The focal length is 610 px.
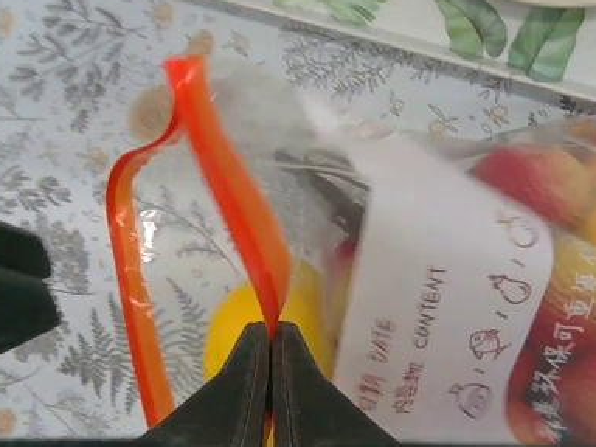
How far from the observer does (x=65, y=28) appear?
441 mm

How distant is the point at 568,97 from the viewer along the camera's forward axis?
1.085 ft

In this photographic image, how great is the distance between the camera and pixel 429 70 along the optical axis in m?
0.356

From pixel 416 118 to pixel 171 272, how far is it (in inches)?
7.17

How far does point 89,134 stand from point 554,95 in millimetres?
299

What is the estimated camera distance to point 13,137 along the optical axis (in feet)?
1.475

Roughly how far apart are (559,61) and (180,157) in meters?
0.231

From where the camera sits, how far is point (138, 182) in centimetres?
41.2

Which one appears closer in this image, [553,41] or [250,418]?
[250,418]

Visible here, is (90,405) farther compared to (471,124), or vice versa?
(90,405)

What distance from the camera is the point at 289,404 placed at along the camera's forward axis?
91 mm

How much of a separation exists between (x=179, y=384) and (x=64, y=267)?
0.395ft

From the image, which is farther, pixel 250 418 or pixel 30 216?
pixel 30 216

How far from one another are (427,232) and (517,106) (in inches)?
7.89

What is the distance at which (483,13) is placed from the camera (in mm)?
343

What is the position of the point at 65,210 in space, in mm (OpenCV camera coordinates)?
(-165, -9, 429)

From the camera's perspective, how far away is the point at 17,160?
0.446 m

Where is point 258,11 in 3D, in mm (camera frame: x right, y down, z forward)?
(-25, -134, 393)

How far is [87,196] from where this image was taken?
0.424m

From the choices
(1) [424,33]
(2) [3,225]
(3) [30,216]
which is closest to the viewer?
(2) [3,225]

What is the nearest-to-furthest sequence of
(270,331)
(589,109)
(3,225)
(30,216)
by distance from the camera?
(270,331)
(3,225)
(589,109)
(30,216)

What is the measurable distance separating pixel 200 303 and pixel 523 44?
0.242 metres

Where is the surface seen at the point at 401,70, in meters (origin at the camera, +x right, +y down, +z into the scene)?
(0.060, -0.088, 0.361)
